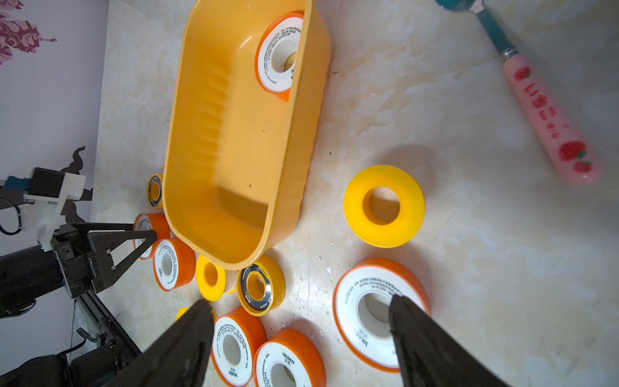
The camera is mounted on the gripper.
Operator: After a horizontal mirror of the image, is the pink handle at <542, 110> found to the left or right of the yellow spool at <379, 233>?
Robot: left
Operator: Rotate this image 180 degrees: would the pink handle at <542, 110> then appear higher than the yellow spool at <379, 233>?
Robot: no
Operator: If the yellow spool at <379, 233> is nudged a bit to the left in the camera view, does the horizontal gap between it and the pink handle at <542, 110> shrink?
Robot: no
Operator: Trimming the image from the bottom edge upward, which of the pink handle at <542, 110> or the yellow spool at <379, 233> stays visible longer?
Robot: the pink handle
